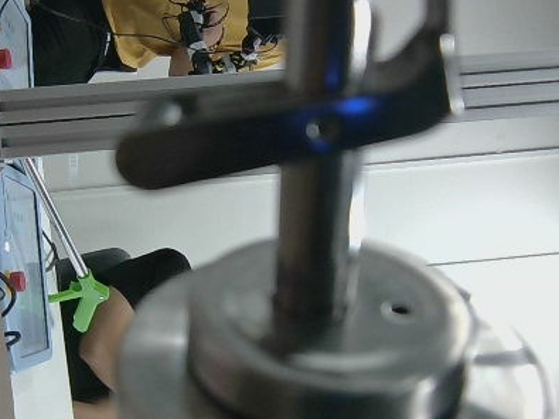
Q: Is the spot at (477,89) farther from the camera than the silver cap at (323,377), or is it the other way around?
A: The spot at (477,89), by depth.
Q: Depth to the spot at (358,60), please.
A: It's roughly 5.2 in from the lens.
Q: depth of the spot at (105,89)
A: I'd estimate 22.8 in.
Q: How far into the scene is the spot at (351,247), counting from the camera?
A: About 5.5 in from the camera.
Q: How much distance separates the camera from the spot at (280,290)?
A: About 5.6 in.
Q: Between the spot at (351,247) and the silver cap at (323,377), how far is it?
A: approx 1.2 in
